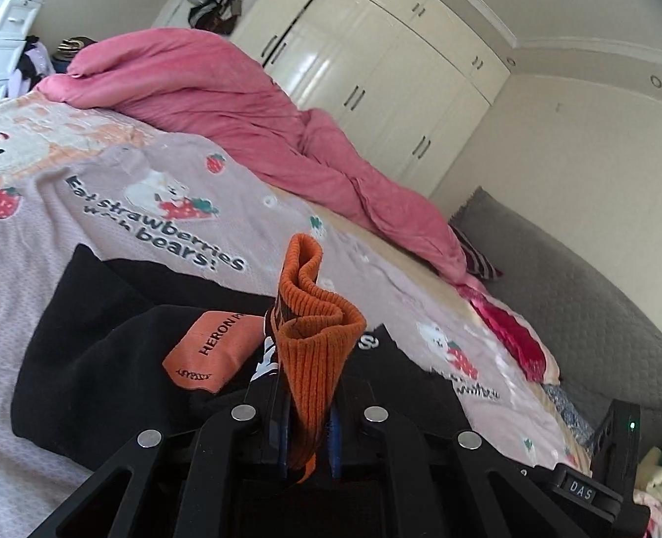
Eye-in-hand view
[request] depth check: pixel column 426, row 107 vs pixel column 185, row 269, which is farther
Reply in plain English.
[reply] Between pixel column 185, row 269 and pixel column 426, row 107, the one that lies farther from the camera is pixel column 426, row 107.
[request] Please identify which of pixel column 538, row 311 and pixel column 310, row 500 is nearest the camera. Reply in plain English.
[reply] Looking at pixel column 538, row 311 and pixel column 310, row 500, what sits nearer the lens is pixel column 310, row 500.
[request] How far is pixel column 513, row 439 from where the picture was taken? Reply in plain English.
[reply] From the viewpoint of this photo, pixel column 513, row 439 is 16.5 inches away.
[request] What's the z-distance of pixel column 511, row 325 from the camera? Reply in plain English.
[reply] The range from the camera to pixel column 511, row 325 is 43.4 inches.
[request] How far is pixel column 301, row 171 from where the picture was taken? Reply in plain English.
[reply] The depth of pixel column 301, row 171 is 38.3 inches.
